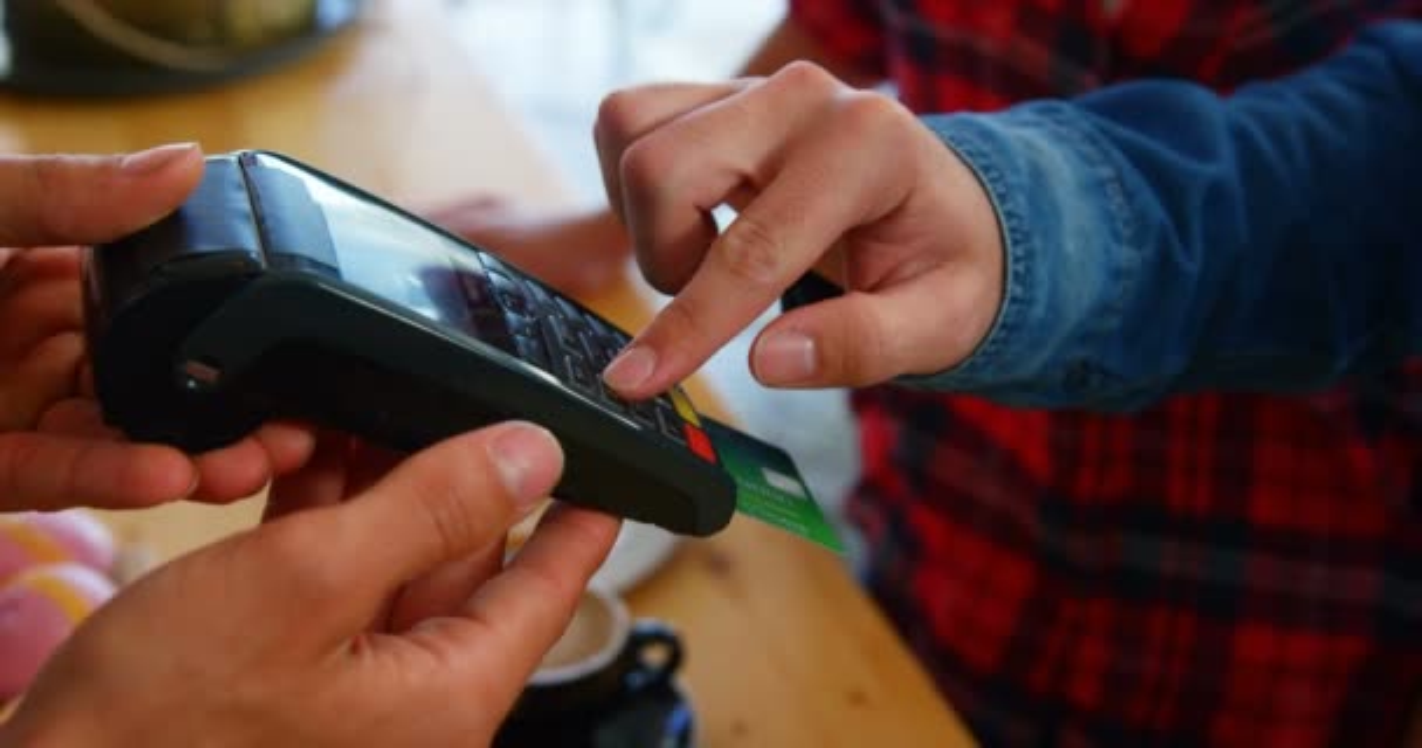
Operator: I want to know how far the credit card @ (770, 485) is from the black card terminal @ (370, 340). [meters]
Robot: 0.127
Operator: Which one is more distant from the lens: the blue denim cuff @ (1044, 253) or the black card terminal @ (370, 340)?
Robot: blue denim cuff
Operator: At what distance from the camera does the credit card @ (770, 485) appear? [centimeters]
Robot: 52.5
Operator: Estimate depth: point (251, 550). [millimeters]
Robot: 426
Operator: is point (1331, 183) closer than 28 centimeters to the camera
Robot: no
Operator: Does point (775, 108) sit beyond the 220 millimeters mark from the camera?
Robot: yes
